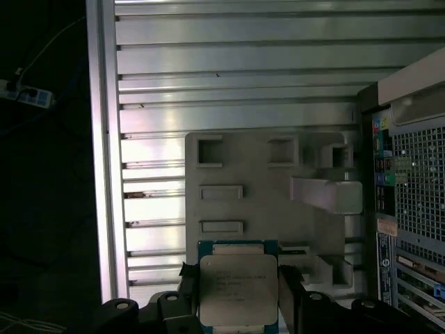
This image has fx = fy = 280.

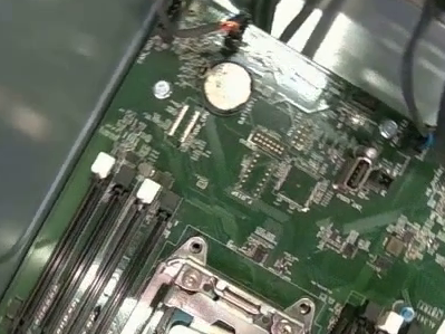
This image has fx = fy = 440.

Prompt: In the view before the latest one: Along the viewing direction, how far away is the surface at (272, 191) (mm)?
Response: 372mm

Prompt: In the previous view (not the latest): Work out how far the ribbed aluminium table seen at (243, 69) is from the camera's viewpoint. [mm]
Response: 376mm

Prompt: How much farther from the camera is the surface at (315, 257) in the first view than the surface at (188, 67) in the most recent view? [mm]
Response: 178mm

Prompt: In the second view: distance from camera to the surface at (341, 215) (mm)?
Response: 201mm

